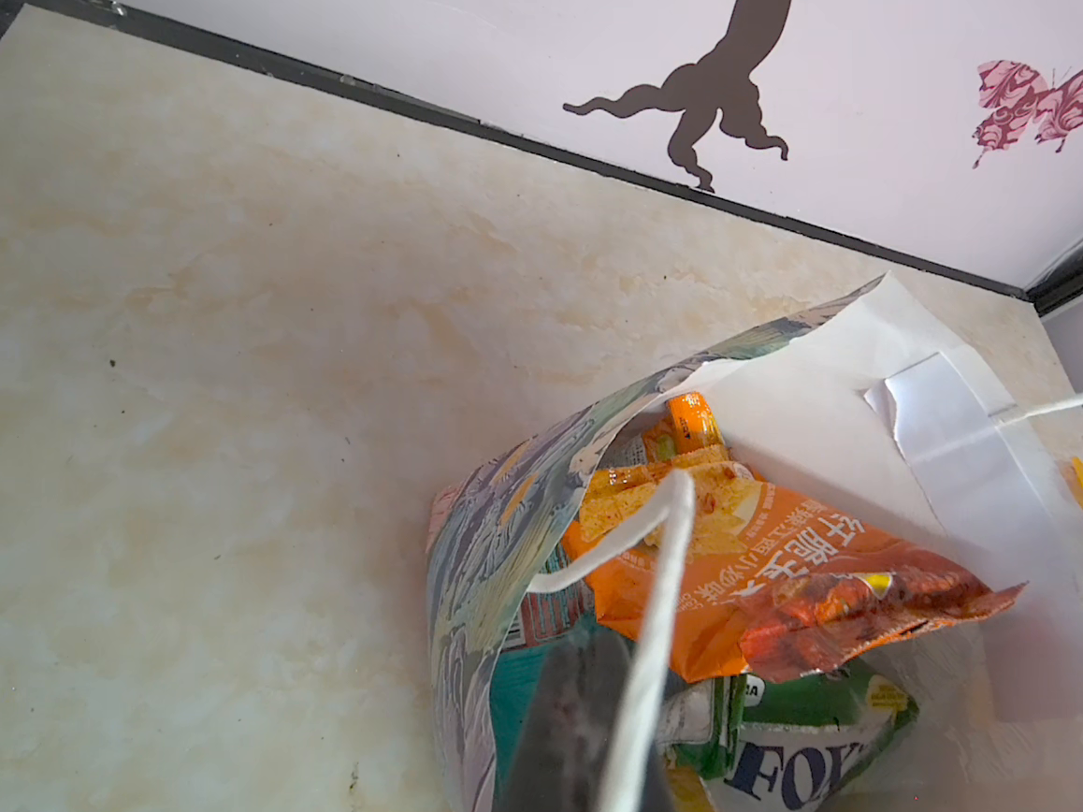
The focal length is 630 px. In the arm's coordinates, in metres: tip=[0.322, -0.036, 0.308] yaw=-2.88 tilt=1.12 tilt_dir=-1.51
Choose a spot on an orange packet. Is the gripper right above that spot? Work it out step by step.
Orange packet: at (768, 567)
Going straight down, the gripper lands at: (356, 766)
Offset right in the image ≈ 0.107 m
Offset up in the image ≈ 0.047 m
Image right, in the arm's axes = (cos(yaw), sin(yaw)) = (cos(-2.88), sin(-2.88)) = (-0.966, -0.259)
Image up, in the arm's axes = (-sin(yaw), cos(yaw)) = (0.259, -0.966)
Move = offset right · image right + offset up · image up = 0.107 · (-0.966, -0.259) + 0.047 · (0.259, -0.966) = (-0.091, -0.073) m
New position = tip + move = (0.322, -0.036) + (-0.091, -0.073) = (0.231, -0.109) m
Distance to move = √((-0.091)² + (-0.073)²) = 0.117 m
Lined up (within 0.02 m)? 0.117 ≥ 0.02, so no
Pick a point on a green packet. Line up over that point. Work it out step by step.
Green packet: at (808, 723)
Going straight down, the gripper lands at: (356, 766)
Offset right in the image ≈ 0.132 m
Offset up in the image ≈ 0.005 m
Image right, in the arm's axes = (cos(yaw), sin(yaw)) = (cos(-2.88), sin(-2.88)) = (-0.966, -0.259)
Image up, in the arm's axes = (-sin(yaw), cos(yaw)) = (0.259, -0.966)
Move = offset right · image right + offset up · image up = 0.132 · (-0.966, -0.259) + 0.005 · (0.259, -0.966) = (-0.126, -0.039) m
New position = tip + move = (0.322, -0.036) + (-0.126, -0.039) = (0.196, -0.075) m
Distance to move = √((-0.126)² + (-0.039)²) = 0.132 m
Lined up before moving (within 0.02 m)? 0.132 ≥ 0.02, so no
